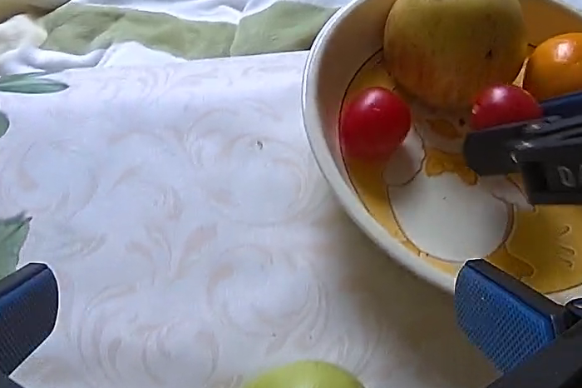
* **the small red tomato at column 372, row 121 span across:** 32 mm.
* **the orange at column 567, row 62 camera depth:** 260 mm.
* **direct distance the orange at column 567, row 62–the small red tomato at column 372, row 121:** 97 mm.
